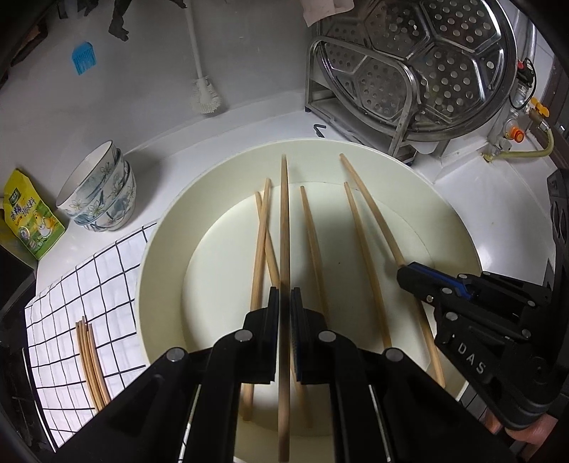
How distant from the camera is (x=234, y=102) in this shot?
320mm

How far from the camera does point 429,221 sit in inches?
7.69

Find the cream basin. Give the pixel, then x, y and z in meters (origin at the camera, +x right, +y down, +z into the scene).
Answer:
(157,249), at (-0.105, 0.009, 0.158)

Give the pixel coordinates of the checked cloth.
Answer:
[107, 271]

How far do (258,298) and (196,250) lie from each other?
82 millimetres

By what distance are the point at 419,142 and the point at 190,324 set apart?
1.086 ft

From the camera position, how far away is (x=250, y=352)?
73 mm

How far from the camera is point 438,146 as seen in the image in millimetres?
256

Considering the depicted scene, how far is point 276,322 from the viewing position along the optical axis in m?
0.090

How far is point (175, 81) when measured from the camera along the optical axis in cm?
23.7

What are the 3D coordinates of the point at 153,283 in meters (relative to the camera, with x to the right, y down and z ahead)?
(-0.105, 0.036, 0.150)

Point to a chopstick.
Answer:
(283,214)

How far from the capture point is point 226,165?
0.643 ft

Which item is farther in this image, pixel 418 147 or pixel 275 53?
pixel 275 53

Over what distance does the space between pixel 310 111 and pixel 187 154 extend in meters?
0.250

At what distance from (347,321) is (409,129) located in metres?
0.243

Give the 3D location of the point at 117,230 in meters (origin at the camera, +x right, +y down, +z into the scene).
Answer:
(-0.250, -0.012, 0.257)

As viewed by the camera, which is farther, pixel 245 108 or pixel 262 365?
pixel 245 108

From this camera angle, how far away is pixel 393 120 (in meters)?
0.234

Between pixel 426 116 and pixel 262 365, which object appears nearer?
pixel 262 365
